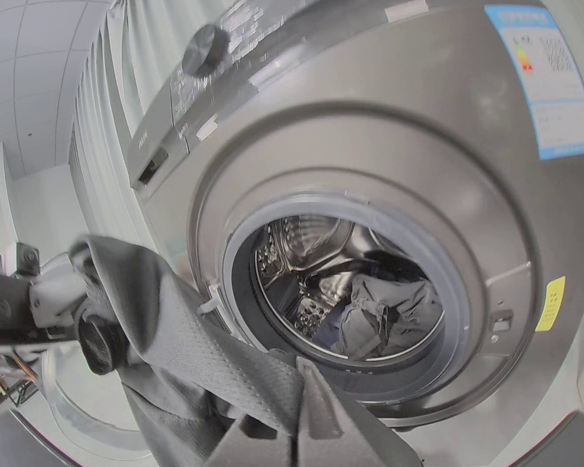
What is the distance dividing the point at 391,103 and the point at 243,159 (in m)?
0.15

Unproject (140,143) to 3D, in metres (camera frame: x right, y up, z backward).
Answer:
(-0.251, 0.156, -0.280)

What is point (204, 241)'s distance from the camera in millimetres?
296

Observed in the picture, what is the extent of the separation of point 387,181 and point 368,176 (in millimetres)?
15

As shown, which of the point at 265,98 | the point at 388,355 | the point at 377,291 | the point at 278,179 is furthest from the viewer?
the point at 377,291

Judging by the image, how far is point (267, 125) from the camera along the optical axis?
0.18 meters

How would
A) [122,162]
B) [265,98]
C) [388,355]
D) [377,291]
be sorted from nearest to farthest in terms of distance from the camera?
[265,98] → [388,355] → [377,291] → [122,162]

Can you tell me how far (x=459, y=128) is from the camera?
106 mm

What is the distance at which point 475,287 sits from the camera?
13.5 cm

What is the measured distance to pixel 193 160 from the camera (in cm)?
23.1

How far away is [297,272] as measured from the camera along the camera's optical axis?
609 millimetres

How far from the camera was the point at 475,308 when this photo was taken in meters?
0.14

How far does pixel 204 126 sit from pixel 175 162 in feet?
0.26

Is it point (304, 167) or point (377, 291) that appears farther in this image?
point (377, 291)

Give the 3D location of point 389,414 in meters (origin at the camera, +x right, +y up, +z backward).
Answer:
(0.153, -0.276, -0.226)

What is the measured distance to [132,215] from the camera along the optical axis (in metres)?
1.18

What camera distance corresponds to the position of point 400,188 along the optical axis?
0.15 meters

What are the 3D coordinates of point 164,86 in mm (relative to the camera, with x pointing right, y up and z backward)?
(-173, 207, -221)

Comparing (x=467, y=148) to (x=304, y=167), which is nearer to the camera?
(x=467, y=148)

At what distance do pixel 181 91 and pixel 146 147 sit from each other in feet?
0.40

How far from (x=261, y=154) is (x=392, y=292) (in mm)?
327

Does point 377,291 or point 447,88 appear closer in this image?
point 447,88

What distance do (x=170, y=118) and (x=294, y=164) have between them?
178 mm
